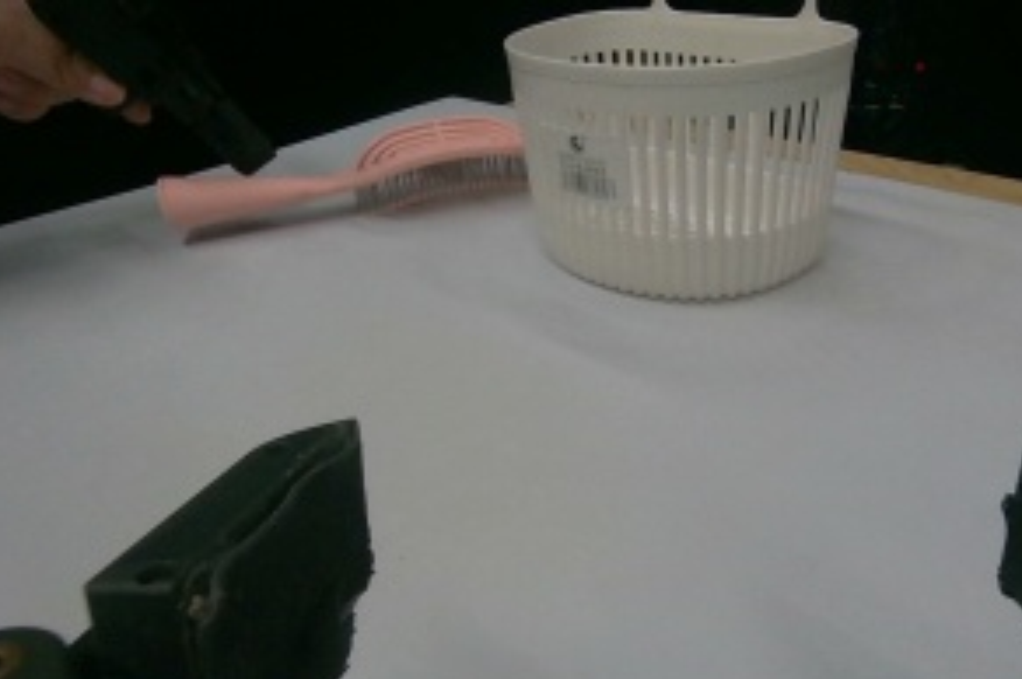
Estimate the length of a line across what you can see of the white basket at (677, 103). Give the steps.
True span ~ 13.7 cm
Edge pixels: (526, 150), (838, 150)
Span in pixels = 838 - 526 = 312 px
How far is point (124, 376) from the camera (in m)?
0.328
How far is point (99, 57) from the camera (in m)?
0.371
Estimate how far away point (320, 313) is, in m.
0.362
